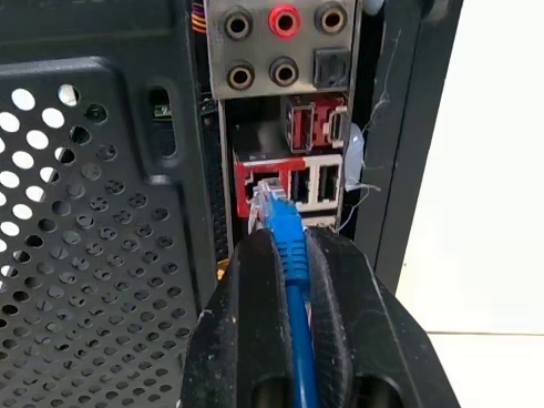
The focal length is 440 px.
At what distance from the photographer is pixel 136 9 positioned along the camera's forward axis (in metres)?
0.097

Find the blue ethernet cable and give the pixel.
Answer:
(293, 271)

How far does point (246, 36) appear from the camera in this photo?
0.347ft

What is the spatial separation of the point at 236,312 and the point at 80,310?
0.100 metres

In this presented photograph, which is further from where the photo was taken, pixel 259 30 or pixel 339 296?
pixel 259 30

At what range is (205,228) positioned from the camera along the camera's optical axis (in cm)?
13.5

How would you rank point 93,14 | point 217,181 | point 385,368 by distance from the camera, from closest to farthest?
point 385,368
point 93,14
point 217,181

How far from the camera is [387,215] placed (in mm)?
144

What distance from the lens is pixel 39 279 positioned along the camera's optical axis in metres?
0.135

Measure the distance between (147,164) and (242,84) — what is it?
34mm

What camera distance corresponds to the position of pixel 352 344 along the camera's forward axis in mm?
62

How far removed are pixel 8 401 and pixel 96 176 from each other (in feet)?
0.368

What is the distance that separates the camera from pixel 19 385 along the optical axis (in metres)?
0.160

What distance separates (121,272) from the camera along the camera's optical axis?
13.9cm

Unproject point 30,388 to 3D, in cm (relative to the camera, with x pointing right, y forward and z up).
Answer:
(-9.3, 16.2, -7.1)

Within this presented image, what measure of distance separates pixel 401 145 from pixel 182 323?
0.097 metres

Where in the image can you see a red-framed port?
(256, 173)

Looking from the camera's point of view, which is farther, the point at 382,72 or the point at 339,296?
the point at 382,72

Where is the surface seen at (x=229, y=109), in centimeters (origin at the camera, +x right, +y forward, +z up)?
(-1.2, 12.8, 2.8)
